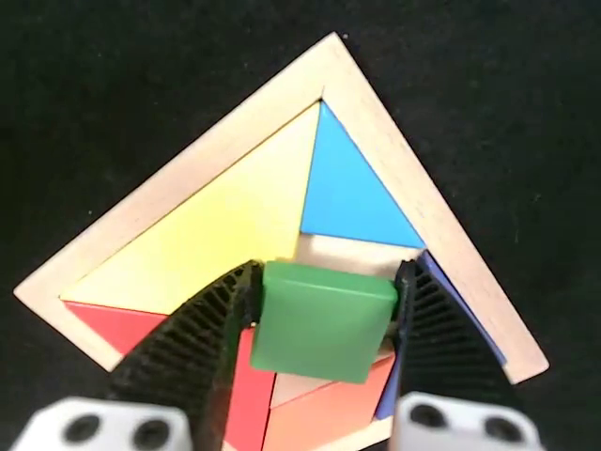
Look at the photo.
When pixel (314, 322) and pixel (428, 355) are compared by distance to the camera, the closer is pixel (428, 355).
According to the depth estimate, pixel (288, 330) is 12.5 cm from the camera.
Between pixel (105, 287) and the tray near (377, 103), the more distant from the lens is pixel (105, 287).
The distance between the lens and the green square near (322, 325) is 12.4 cm.
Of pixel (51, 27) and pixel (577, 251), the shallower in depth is pixel (51, 27).
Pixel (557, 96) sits 11.2 cm from the camera.
